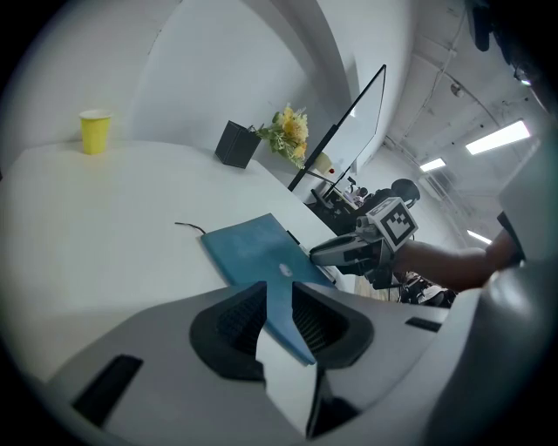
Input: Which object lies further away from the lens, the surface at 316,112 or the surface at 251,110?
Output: the surface at 316,112
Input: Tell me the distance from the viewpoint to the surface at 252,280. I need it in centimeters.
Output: 15.7 centimetres
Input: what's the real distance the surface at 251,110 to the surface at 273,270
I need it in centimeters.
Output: 73.1 centimetres
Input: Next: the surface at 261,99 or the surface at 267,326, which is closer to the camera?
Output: the surface at 267,326
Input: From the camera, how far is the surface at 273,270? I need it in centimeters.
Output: 18.7 centimetres
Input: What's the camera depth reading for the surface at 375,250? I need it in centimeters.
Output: 18.4 centimetres
